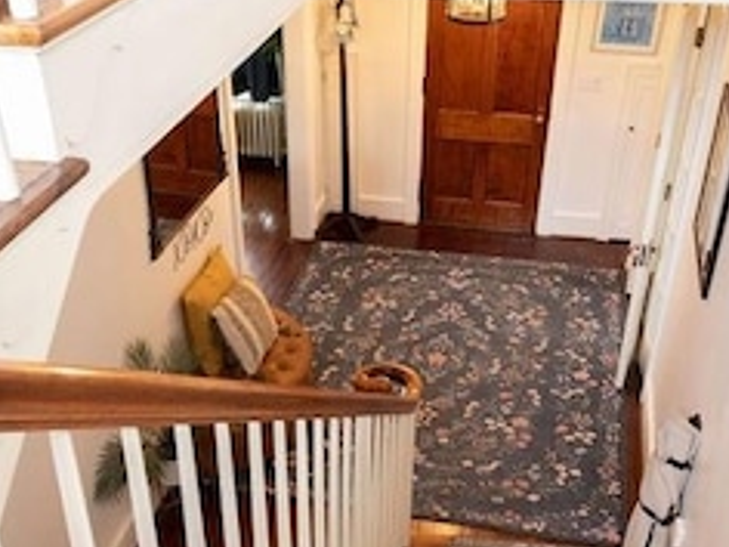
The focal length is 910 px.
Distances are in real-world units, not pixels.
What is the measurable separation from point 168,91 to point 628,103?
201 inches

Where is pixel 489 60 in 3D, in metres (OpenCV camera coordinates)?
(0.82, -1.38, 6.36)

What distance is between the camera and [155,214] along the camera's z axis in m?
4.09

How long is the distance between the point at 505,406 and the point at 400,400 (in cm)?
242

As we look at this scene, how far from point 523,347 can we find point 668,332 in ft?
4.04

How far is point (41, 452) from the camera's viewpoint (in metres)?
2.96

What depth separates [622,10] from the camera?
6.00m

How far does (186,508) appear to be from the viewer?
1210 millimetres

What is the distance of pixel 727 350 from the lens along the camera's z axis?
311 cm

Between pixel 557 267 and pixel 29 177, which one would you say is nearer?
pixel 29 177

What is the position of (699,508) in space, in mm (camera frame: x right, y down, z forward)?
(1205, 854, 3246)

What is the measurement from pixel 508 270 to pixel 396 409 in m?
3.70

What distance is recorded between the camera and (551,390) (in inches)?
202

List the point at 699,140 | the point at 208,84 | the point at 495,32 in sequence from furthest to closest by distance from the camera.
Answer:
the point at 495,32 > the point at 699,140 > the point at 208,84

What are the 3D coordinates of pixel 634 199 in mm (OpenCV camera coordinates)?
(1853, -478, 6474)

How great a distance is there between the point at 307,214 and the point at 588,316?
6.91ft

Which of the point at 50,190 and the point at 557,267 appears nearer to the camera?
the point at 50,190

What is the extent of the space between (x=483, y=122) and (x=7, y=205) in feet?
18.4

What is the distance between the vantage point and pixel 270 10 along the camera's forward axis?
2.19 meters

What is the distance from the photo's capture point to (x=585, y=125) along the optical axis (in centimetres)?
636

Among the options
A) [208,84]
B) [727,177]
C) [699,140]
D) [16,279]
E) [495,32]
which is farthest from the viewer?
[495,32]

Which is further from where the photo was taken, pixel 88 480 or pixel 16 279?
pixel 88 480

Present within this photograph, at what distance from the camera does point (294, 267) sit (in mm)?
6304
